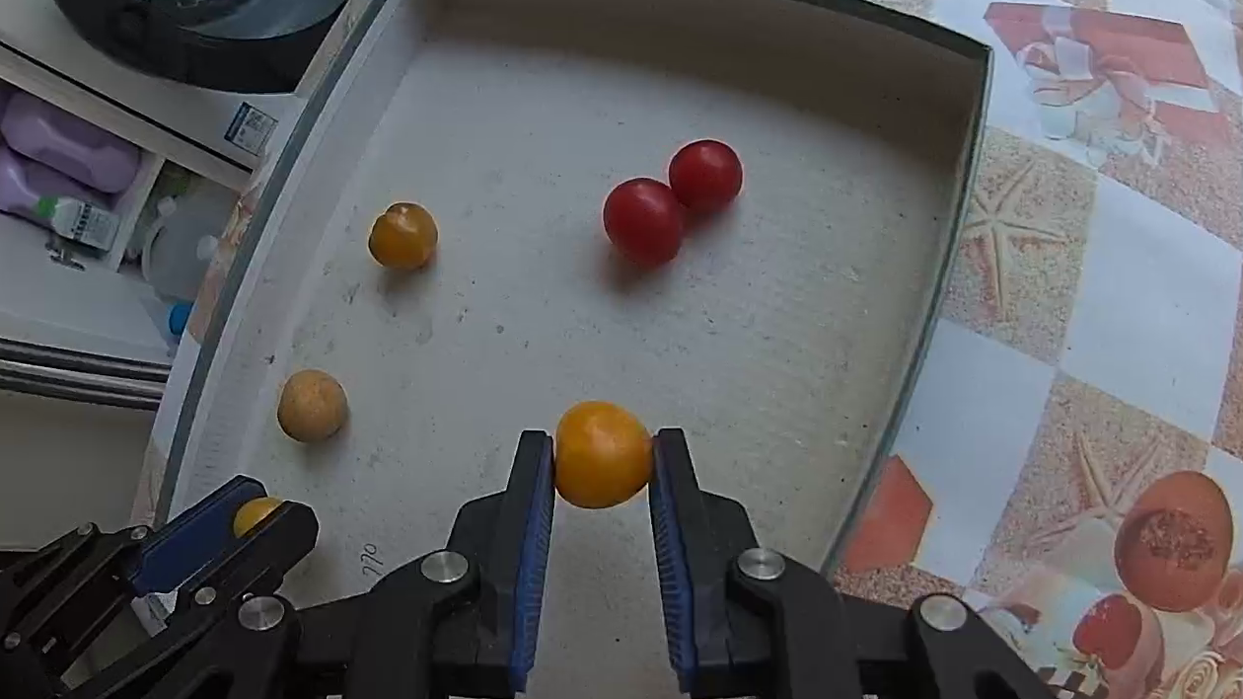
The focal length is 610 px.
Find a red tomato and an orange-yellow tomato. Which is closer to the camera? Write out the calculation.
Red tomato: pixel (642, 218), depth ≈ 15.6 cm
Orange-yellow tomato: pixel (604, 445), depth ≈ 11.0 cm
Compare the depths: 11.0 < 15.6
Closer: orange-yellow tomato
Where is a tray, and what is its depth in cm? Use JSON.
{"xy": [494, 89], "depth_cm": 20.8}
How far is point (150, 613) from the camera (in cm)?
20.6
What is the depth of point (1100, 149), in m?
0.135
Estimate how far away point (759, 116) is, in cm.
17.3
